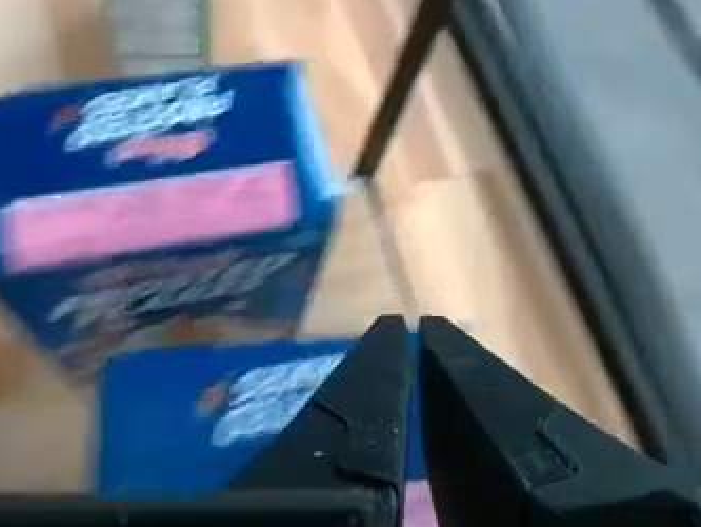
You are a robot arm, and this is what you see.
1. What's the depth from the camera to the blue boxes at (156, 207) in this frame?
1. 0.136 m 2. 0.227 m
1
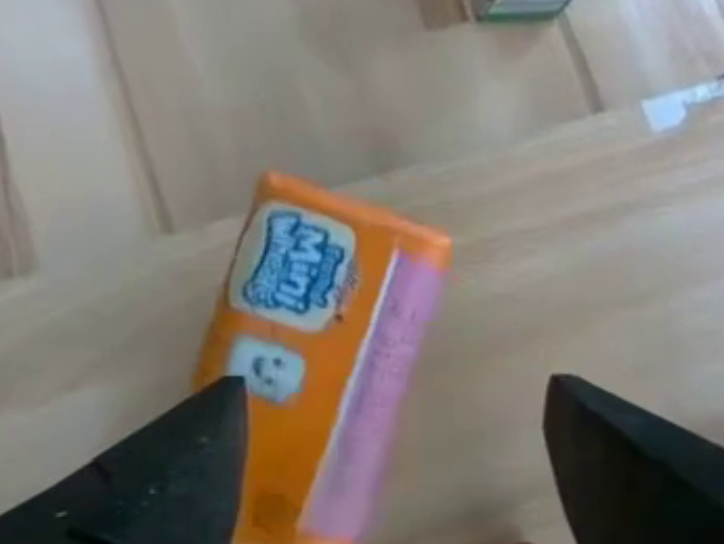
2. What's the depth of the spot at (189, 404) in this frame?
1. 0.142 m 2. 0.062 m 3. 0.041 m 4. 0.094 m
4
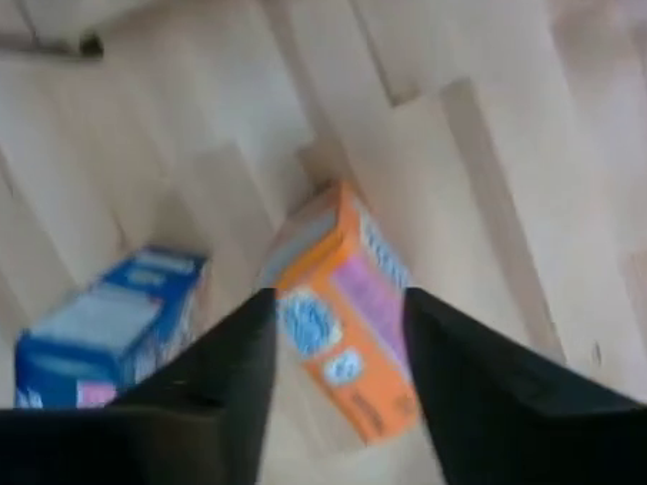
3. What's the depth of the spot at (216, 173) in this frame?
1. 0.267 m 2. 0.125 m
1
